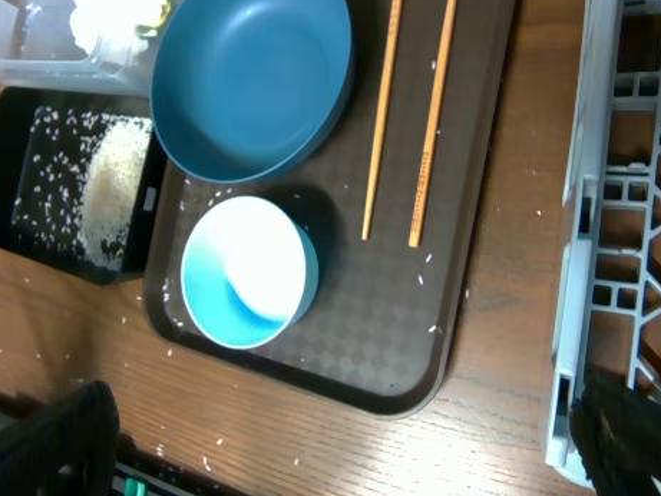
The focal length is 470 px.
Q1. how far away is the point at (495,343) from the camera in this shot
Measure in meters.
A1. 0.325

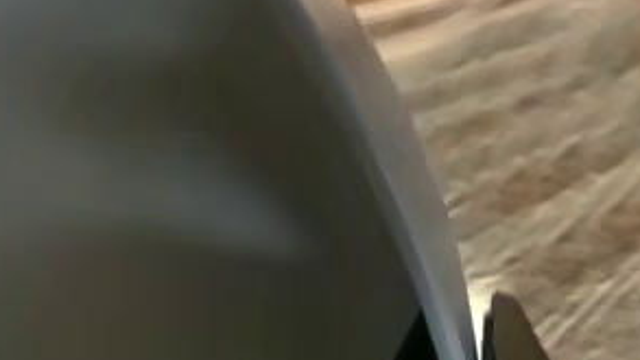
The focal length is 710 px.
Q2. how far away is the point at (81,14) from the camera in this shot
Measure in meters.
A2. 0.126

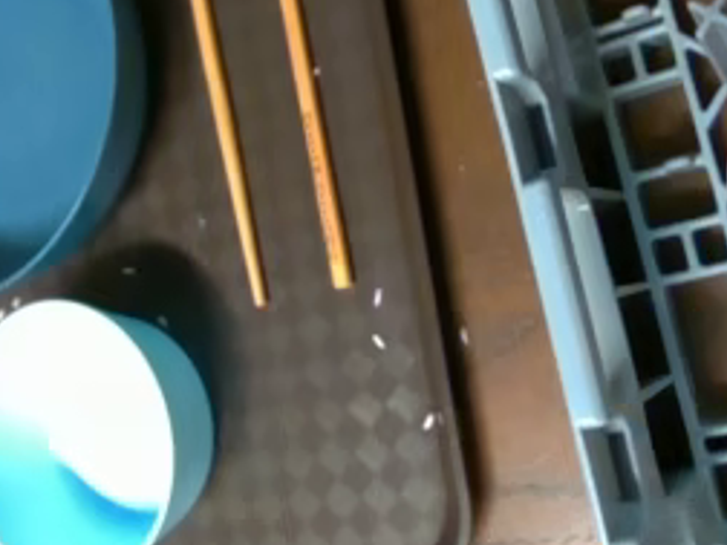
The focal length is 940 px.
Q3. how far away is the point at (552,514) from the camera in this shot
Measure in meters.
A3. 0.349

